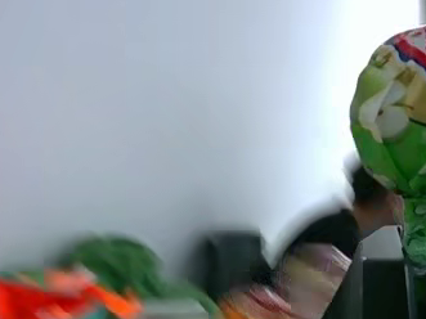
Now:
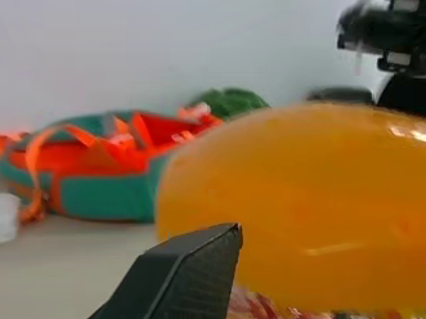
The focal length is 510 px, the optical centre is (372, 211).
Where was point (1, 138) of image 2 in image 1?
out of view
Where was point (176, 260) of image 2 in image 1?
on the gripper
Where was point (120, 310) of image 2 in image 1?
on the gripper
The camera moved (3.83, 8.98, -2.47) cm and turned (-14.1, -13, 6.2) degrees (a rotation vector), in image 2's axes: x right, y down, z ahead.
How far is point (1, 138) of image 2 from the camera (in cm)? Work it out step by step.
Match in image 1: out of view, so can't triangulate
Estimated depth ≈ 67.7 cm
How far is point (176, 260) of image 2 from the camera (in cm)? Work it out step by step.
Match in image 1: it moves with the camera, so can't triangulate
Estimated depth ≈ 7.3 cm
